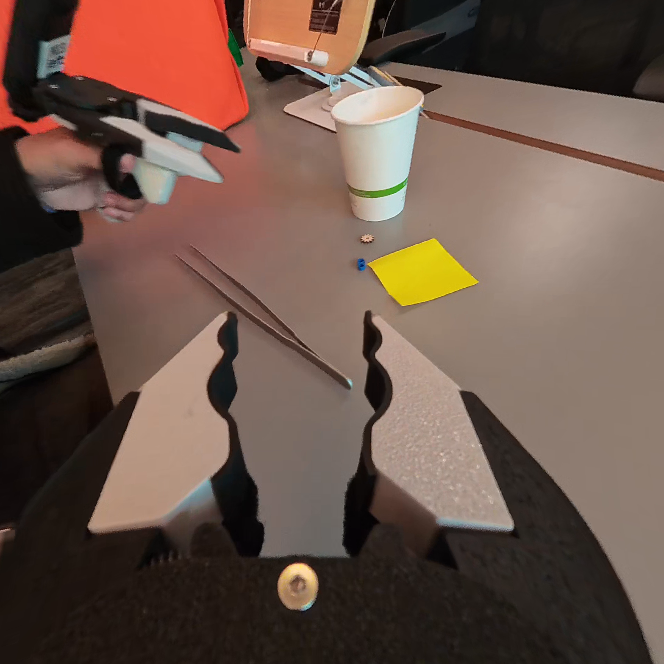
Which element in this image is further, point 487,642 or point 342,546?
point 342,546

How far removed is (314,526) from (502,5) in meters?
1.155

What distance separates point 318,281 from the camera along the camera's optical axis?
0.363 m

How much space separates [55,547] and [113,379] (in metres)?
0.301

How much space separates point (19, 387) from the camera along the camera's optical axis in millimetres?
313

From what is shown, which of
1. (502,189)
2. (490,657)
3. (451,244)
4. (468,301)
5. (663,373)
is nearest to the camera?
(490,657)

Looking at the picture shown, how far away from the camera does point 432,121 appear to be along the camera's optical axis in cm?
58.0

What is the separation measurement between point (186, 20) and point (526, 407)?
73.3cm

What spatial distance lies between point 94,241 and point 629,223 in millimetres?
646

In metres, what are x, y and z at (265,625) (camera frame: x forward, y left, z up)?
(0.043, 0.009, -0.039)

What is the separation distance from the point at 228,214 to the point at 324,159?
0.179 meters

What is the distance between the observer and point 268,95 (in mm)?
805

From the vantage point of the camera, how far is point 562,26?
0.807 metres

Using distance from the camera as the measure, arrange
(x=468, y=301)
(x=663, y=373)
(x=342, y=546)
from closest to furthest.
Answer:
1. (x=342, y=546)
2. (x=663, y=373)
3. (x=468, y=301)

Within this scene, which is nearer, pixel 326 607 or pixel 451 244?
pixel 326 607

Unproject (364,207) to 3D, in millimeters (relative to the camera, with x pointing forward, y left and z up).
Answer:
(409, -33, 141)

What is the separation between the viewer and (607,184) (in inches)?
16.04

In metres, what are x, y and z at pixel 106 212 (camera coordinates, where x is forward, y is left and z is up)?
(0.355, 0.245, 0.128)

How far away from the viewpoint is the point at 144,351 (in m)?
0.326

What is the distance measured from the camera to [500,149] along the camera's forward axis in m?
0.491

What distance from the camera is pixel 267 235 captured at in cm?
43.3

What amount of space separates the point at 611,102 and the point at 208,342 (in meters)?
0.675

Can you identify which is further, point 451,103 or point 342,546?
point 451,103
